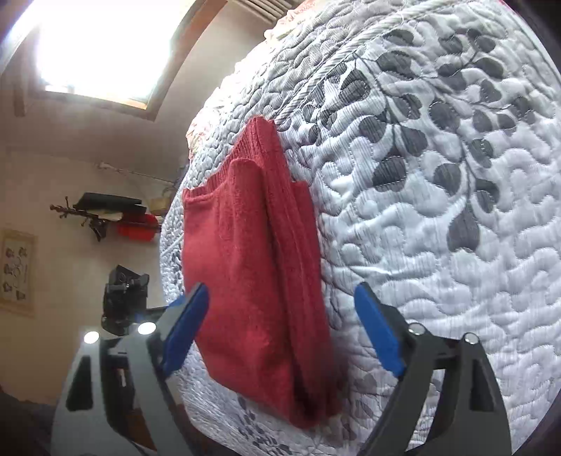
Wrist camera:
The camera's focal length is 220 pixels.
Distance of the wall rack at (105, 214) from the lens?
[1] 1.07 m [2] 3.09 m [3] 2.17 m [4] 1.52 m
[4]
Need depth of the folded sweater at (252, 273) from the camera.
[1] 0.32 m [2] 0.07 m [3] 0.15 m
[3]
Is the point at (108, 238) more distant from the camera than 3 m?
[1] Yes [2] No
[2]
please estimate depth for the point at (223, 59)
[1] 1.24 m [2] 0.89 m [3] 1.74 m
[1]
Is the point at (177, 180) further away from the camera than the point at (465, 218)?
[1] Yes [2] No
[1]
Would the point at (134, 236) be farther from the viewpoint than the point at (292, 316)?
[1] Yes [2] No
[1]
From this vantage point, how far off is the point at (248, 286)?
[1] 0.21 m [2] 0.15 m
[2]
